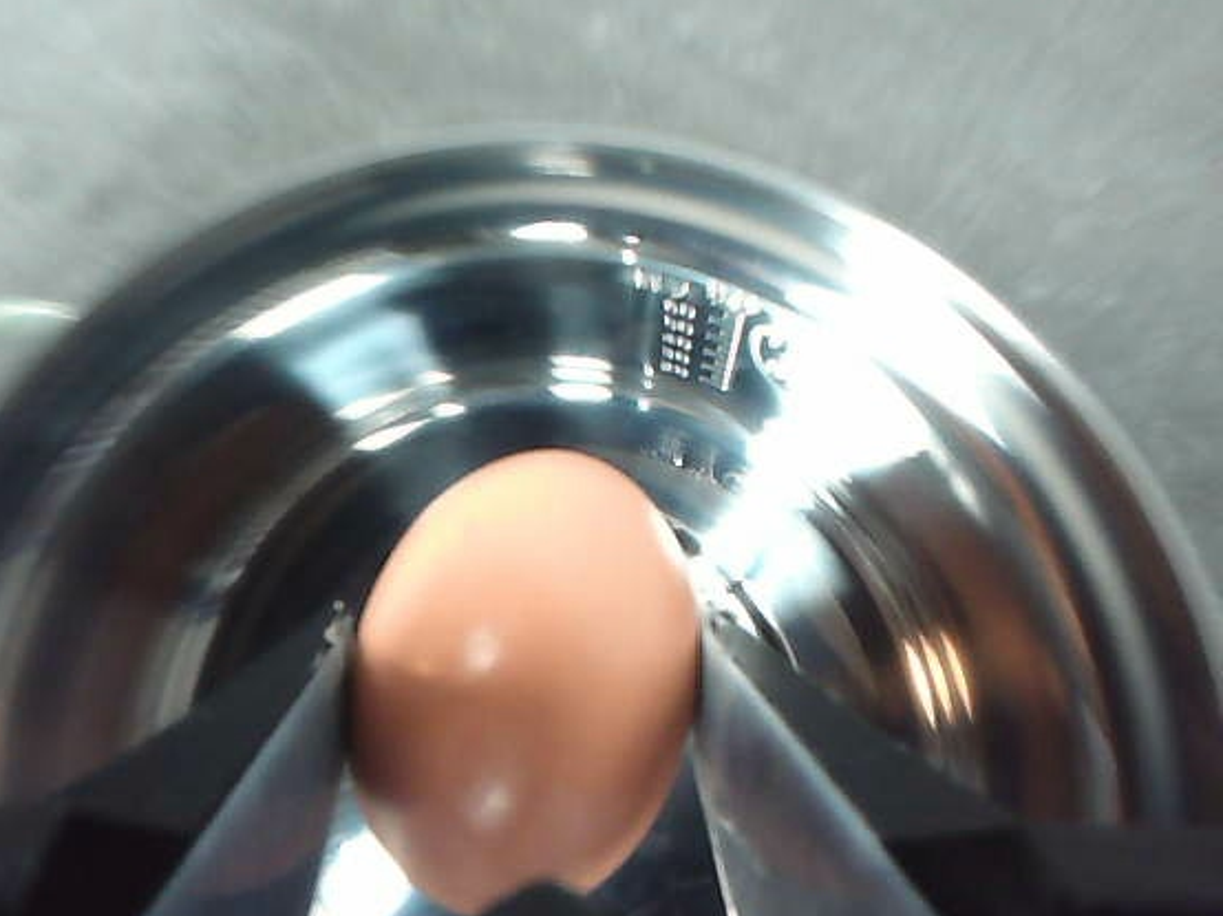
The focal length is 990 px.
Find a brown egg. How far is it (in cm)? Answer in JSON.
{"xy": [524, 678], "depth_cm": 10.7}
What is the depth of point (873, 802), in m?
0.085
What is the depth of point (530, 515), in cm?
11.9
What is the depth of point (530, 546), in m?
0.115
